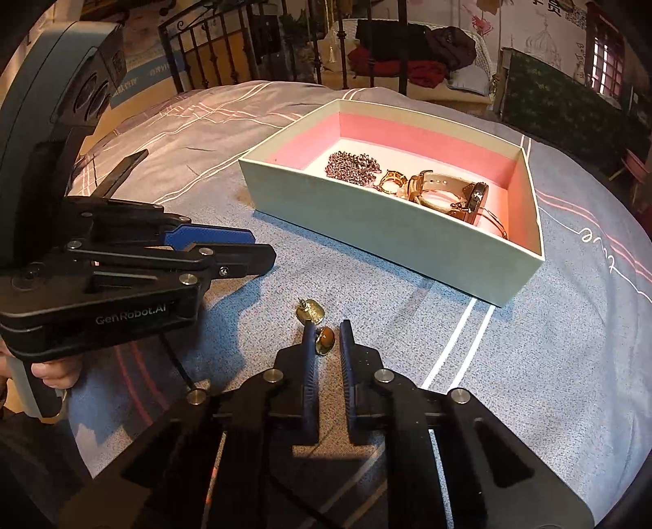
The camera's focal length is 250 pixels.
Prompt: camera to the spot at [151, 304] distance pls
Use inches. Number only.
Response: 2.5

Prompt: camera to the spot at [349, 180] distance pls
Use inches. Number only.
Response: 8.2

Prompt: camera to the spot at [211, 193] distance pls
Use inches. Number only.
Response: 8.9

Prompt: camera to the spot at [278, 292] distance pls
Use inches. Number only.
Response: 5.7

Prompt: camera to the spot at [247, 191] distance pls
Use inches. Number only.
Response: 8.5

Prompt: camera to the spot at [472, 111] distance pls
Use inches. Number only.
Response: 40.3

